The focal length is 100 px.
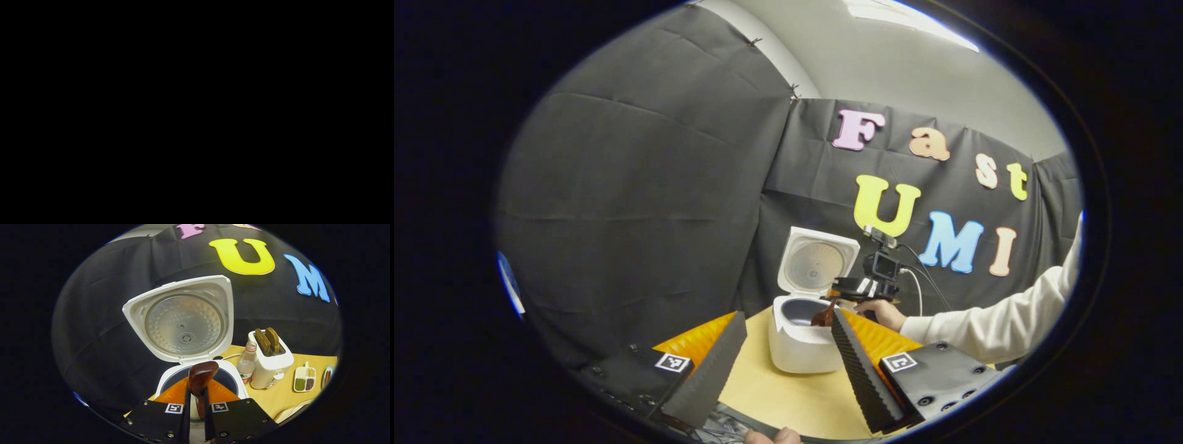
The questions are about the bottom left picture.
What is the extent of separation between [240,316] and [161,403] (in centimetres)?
54.1

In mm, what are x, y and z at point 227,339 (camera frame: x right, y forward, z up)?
(83, 245, -10)

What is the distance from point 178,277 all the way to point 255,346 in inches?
22.55

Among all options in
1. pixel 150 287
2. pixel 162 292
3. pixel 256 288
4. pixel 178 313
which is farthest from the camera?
pixel 150 287

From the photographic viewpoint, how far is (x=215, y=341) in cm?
25.7

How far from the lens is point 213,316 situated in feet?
0.694

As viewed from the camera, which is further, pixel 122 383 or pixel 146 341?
pixel 122 383

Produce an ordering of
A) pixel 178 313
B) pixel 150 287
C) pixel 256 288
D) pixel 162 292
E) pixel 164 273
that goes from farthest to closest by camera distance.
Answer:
pixel 150 287 → pixel 164 273 → pixel 256 288 → pixel 178 313 → pixel 162 292

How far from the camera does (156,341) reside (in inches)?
9.77

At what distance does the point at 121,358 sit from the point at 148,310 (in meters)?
0.675

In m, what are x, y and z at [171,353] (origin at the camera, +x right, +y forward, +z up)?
(-0.071, 0.275, -0.057)

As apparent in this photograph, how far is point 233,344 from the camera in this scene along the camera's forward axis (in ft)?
2.468

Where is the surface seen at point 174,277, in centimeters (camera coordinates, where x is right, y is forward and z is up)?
(-13.3, 50.5, 41.2)

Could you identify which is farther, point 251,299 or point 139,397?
point 139,397

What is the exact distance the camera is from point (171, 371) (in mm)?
283

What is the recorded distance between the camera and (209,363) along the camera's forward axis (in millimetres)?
96

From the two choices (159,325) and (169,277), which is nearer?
(159,325)

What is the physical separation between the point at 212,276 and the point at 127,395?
1.008 m

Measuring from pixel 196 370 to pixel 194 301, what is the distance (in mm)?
153

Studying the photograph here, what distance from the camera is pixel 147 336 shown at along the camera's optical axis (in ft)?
0.764

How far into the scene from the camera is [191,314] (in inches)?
8.22

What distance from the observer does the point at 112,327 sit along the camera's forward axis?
0.557 meters

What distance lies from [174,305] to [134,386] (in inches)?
33.50
